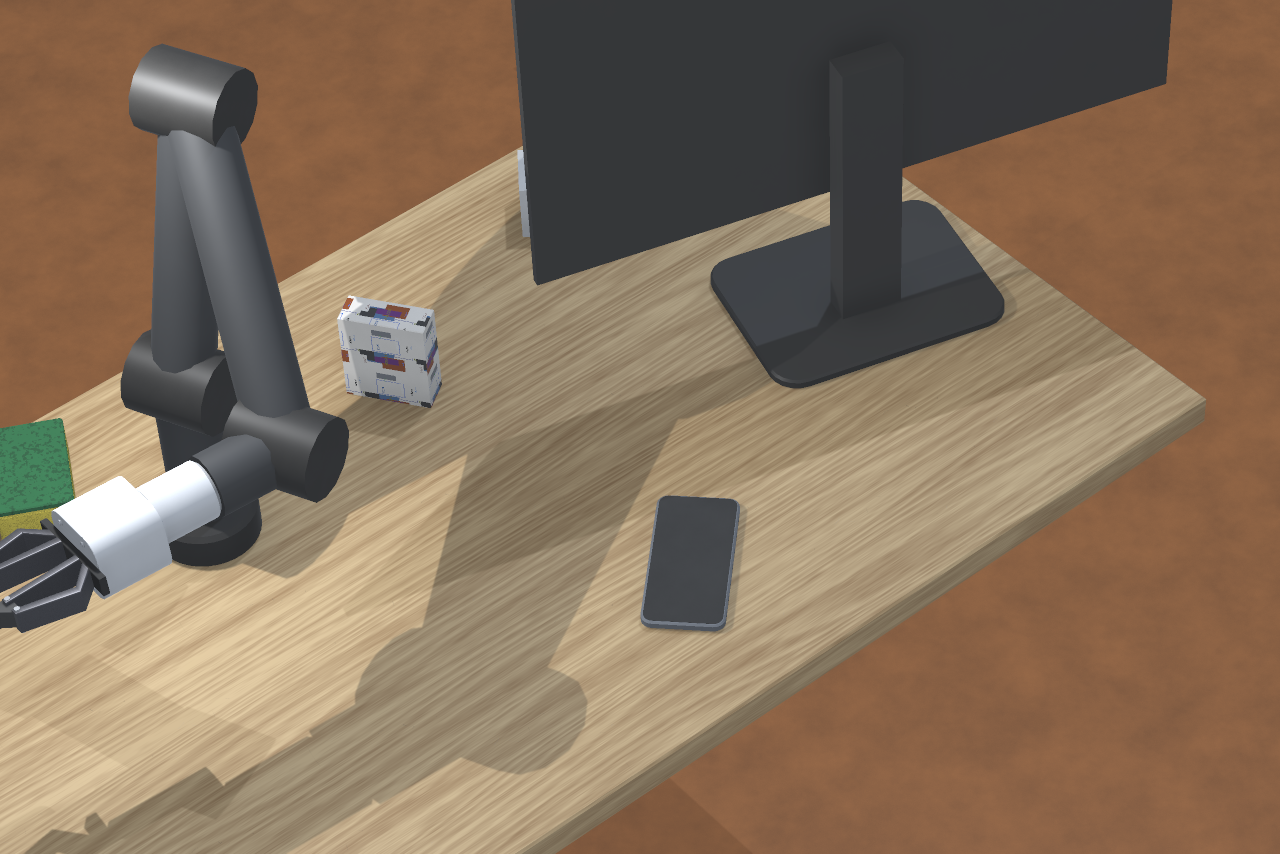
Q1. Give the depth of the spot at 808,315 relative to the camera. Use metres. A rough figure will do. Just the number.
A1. 3.3

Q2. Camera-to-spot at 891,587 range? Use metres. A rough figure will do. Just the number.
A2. 3.1

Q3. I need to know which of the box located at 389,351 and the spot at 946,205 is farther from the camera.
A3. spot at 946,205

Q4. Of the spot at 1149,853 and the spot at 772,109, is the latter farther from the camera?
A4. No

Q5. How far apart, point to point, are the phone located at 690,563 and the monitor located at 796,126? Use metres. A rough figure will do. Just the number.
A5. 0.4

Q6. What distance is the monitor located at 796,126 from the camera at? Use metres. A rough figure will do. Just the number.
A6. 3.2

